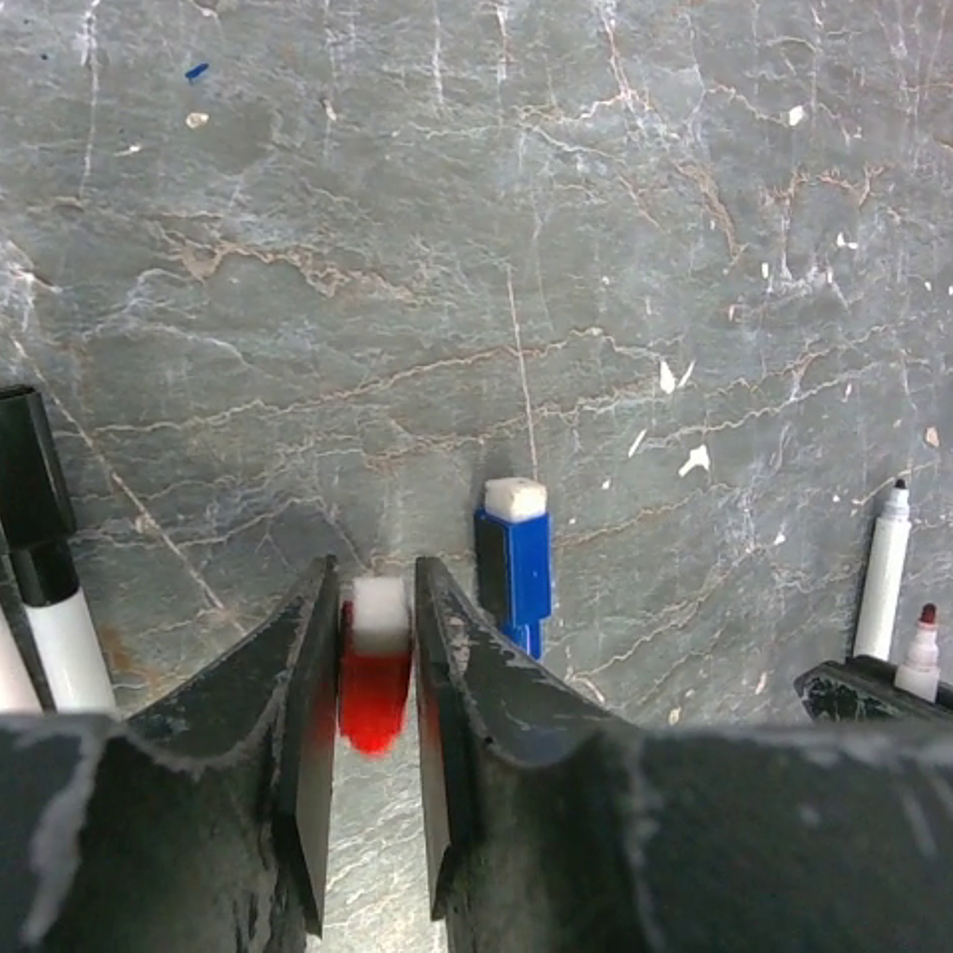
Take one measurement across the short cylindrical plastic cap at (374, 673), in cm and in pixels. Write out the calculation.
Actual size ≈ 3.3 cm
Endpoints: (368, 755), (383, 576)
Size in the image = √((383 − 368)² + (755 − 576)²) = 180 px
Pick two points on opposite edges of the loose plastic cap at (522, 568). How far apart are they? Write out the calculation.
Actual size ≈ 1.6 cm
Endpoints: (477, 570), (550, 568)
Size in the image = √((550 − 477)² + (570 − 568)²) = 73 px
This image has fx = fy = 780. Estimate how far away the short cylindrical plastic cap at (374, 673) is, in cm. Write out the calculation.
Depth = focal length × actual size / size in the image = 780 × 3.3 / 180 = 14.3 cm
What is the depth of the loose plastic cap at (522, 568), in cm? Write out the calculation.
Depth = focal length × actual size / size in the image = 780 × 1.6 / 73 = 17.1 cm
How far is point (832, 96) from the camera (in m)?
0.20
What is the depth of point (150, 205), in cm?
12.7
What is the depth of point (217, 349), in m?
0.14
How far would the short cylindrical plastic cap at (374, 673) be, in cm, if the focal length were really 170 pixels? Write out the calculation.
Depth = focal length × actual size / size in the image = 170 × 3.3 / 180 = 3.1 cm
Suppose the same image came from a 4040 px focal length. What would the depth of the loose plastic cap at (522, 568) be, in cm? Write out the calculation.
Depth = focal length × actual size / size in the image = 4040 × 1.6 / 73 = 88.5 cm
